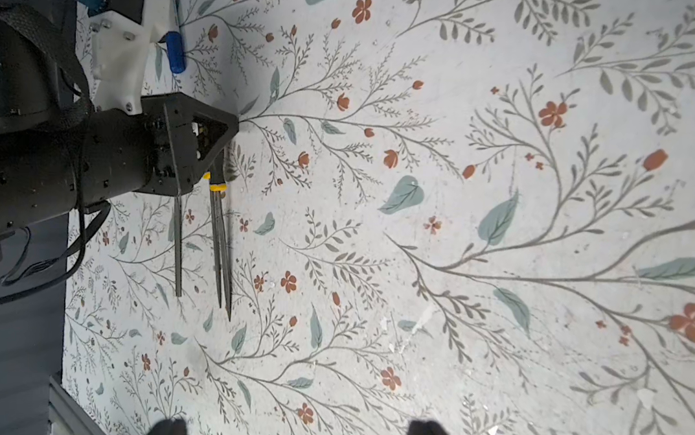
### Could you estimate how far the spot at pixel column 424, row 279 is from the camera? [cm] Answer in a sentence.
The spot at pixel column 424, row 279 appears at a camera distance of 28.7 centimetres.

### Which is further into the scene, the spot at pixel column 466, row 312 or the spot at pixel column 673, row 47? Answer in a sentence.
Of the spot at pixel column 466, row 312 and the spot at pixel column 673, row 47, the one sitting further away is the spot at pixel column 466, row 312.

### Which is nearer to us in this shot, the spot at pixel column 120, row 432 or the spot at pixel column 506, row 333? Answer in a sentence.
Of the spot at pixel column 120, row 432 and the spot at pixel column 506, row 333, the lower depth value goes to the spot at pixel column 506, row 333.

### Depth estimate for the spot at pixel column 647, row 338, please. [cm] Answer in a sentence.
The depth at the spot at pixel column 647, row 338 is 22.3 centimetres.

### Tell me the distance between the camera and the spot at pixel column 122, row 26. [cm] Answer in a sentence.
The depth at the spot at pixel column 122, row 26 is 29.6 centimetres.

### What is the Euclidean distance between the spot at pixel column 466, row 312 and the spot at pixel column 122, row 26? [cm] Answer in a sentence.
Between the spot at pixel column 466, row 312 and the spot at pixel column 122, row 26, the distance is 29.7 centimetres.

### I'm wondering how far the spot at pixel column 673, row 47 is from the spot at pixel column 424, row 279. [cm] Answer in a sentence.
The actual distance between the spot at pixel column 424, row 279 and the spot at pixel column 673, row 47 is close to 16.5 centimetres.

